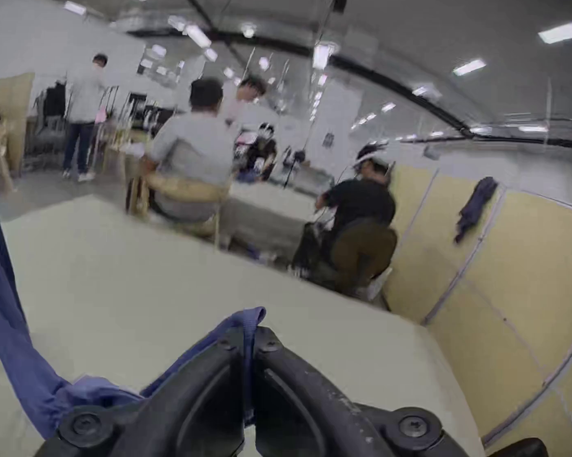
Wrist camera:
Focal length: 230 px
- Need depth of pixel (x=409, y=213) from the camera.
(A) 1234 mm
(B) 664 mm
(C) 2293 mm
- (C) 2293 mm
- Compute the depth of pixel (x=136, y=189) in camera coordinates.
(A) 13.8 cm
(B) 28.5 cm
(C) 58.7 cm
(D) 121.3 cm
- (D) 121.3 cm
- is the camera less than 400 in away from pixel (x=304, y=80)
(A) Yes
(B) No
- (A) Yes
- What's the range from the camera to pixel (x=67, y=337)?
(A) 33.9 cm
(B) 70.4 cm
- (A) 33.9 cm
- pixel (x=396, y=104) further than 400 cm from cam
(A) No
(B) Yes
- (B) Yes
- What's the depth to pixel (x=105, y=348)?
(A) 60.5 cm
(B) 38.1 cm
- (B) 38.1 cm
